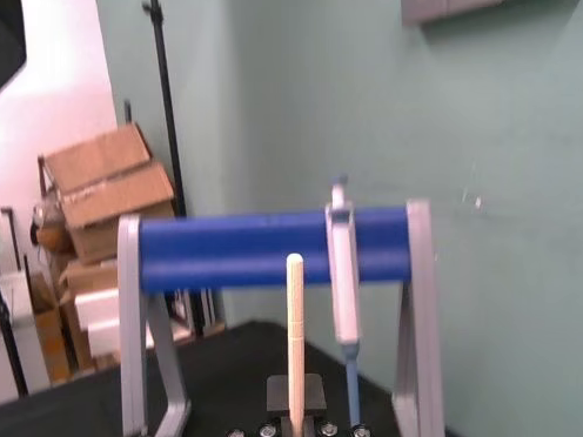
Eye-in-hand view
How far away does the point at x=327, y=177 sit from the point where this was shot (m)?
The depth of the point at x=327, y=177 is 1.061 metres.

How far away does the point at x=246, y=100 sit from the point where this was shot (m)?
The depth of the point at x=246, y=100 is 1.283 metres.

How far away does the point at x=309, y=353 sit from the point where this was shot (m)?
The depth of the point at x=309, y=353 is 0.714 metres.

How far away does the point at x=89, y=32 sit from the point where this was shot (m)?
The depth of the point at x=89, y=32 is 2.337 metres.

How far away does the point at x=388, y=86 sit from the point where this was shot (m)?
The depth of the point at x=388, y=86 is 0.859 metres.

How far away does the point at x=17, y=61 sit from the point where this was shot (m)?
The depth of the point at x=17, y=61 is 1.031 metres.

